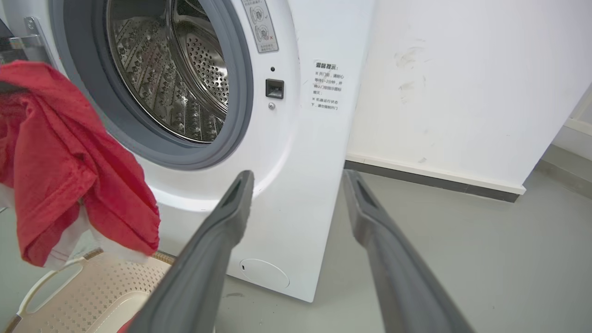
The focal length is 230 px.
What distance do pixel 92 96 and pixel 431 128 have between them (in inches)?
36.99

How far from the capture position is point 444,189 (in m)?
0.900

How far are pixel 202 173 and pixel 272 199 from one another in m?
0.142

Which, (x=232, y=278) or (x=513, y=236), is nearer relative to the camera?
(x=232, y=278)

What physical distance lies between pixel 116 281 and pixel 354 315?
1.760 ft

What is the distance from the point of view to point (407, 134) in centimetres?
84.1

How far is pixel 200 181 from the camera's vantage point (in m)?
0.412

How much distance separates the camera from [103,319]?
1.525 ft

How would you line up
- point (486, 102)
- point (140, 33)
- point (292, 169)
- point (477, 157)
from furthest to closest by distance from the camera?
point (477, 157)
point (486, 102)
point (140, 33)
point (292, 169)

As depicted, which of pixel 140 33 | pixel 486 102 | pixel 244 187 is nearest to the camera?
pixel 244 187

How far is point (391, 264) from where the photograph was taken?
67 millimetres

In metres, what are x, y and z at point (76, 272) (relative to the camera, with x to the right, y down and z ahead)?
(-0.417, 0.207, 0.412)

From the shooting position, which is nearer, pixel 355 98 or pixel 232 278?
pixel 355 98

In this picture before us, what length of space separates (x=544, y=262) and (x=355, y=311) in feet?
2.023

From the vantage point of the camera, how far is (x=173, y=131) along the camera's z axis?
493mm

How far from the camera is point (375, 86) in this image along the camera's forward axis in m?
0.794

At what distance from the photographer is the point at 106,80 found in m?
0.417

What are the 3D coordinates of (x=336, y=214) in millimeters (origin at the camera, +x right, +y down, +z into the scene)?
(143, 171, 764)

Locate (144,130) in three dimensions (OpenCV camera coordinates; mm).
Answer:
(-297, -67, 444)

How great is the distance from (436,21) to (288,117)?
2.175ft

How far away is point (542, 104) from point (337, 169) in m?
0.821

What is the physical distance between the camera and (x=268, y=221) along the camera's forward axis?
0.386 metres

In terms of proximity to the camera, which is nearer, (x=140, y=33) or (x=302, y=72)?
(x=302, y=72)
